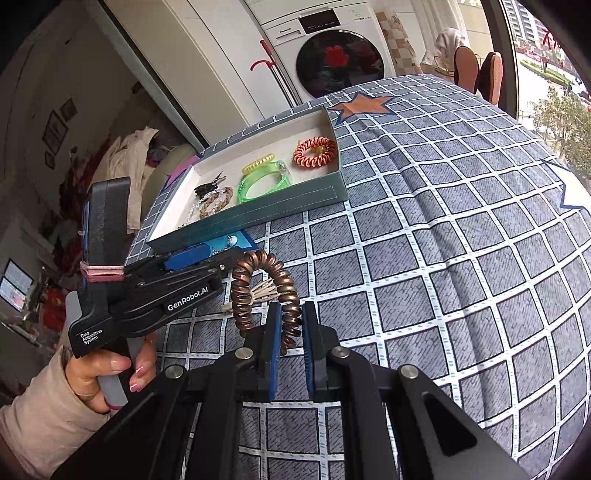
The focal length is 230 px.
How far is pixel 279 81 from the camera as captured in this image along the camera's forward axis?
2.920 feet

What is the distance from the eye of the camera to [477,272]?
0.401ft

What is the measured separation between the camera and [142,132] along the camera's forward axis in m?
1.00

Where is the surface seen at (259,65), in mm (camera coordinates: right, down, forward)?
(-143, -911, 821)

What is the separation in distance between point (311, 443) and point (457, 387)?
9.9 cm

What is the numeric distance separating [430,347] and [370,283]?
65 millimetres

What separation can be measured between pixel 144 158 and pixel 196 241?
1.11m

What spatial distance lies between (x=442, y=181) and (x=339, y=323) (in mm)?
169

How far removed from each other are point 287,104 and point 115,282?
1.42 m

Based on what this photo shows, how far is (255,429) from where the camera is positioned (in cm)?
12.7

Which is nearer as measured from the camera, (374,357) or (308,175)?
(374,357)

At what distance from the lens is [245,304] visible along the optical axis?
12.6 cm

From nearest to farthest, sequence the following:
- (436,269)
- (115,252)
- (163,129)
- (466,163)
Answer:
(115,252) < (436,269) < (466,163) < (163,129)

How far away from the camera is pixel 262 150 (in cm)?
37.3

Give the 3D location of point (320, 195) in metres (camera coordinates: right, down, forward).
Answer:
(0.030, -0.055, 0.214)

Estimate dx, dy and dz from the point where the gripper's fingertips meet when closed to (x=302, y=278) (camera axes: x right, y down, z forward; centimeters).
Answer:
(1.0, -1.5, 5.9)

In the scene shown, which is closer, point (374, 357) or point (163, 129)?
point (374, 357)

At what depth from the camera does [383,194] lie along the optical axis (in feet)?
0.66

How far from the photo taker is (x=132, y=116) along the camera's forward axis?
1.08m

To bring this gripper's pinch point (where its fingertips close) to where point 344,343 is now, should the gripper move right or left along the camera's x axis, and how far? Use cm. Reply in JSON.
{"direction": "right", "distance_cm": 3.6}

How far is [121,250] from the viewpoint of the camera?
0.377 feet

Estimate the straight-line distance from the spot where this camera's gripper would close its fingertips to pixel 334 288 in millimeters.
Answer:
53

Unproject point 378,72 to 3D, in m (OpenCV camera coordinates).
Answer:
(0.502, -1.010, 0.908)

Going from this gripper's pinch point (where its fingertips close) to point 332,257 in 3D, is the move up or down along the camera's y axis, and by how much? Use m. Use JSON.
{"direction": "up", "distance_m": 0.032}

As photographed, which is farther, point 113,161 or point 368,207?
point 113,161

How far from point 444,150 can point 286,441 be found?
31.7 cm

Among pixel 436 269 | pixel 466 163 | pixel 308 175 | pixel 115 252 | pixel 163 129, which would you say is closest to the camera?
pixel 115 252
